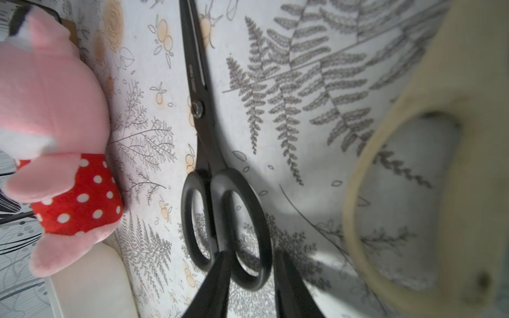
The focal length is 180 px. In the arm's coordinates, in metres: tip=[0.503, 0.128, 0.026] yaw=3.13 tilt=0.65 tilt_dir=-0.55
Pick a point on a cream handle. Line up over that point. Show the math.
Cream handle: pixel (458, 84)
Going straight down, the gripper lands at: (255, 258)
Offset right in the image ~ 0.065 m
Offset up in the image ~ 0.076 m
Image right, in the arm's axes = (cos(yaw), sin(yaw)) = (cos(3.13), sin(3.13)) = (-1.000, 0.012)
Image up, in the arm's axes = (-sin(yaw), cos(yaw)) = (-0.012, -1.000)
Move = offset right * image right + offset up * image up = 0.065 * (-1.000, 0.012) + 0.076 * (-0.012, -1.000) = (-0.066, -0.075) m
Goal = tip + move = (0.503, 0.128) + (-0.066, -0.075) = (0.437, 0.053) m
Length of the move = sqrt((-0.066)**2 + (-0.075)**2) = 0.100 m
Lined up before the move (within 0.02 m)? 0.100 >= 0.02, so no
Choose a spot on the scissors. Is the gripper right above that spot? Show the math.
Scissors: pixel (214, 180)
Going straight down, the gripper lands at: (255, 258)
Offset right in the image ~ -0.026 m
Offset up in the image ~ 0.038 m
Image right, in the arm's axes = (cos(yaw), sin(yaw)) = (cos(3.13), sin(3.13)) = (-1.000, 0.012)
Image up, in the arm's axes = (-sin(yaw), cos(yaw)) = (-0.012, -1.000)
Move = offset right * image right + offset up * image up = -0.026 * (-1.000, 0.012) + 0.038 * (-0.012, -1.000) = (0.026, -0.038) m
Goal = tip + move = (0.503, 0.128) + (0.026, -0.038) = (0.529, 0.090) m
Length of the move = sqrt(0.026**2 + (-0.038)**2) = 0.046 m
Lined up (within 0.02 m)? 0.046 >= 0.02, so no
